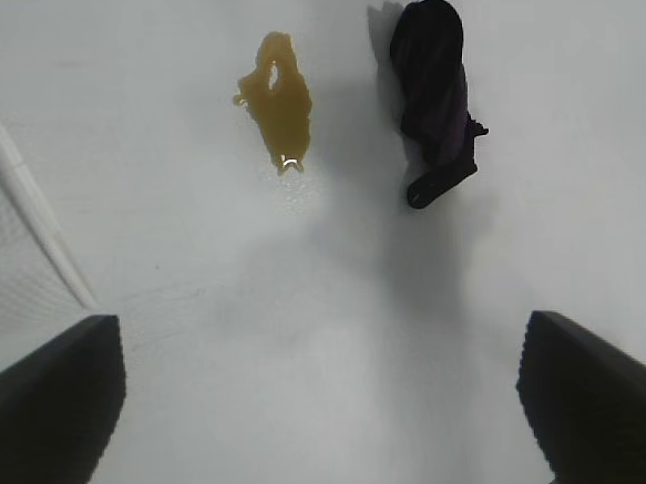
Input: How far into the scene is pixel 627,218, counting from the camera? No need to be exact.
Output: 51 centimetres
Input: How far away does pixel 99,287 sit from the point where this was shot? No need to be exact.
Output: 28 centimetres
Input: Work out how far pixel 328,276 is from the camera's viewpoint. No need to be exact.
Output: 35 centimetres
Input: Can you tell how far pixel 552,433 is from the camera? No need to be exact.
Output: 11 centimetres
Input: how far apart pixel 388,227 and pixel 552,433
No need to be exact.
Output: 26 centimetres
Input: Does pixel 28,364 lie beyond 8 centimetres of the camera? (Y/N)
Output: Y
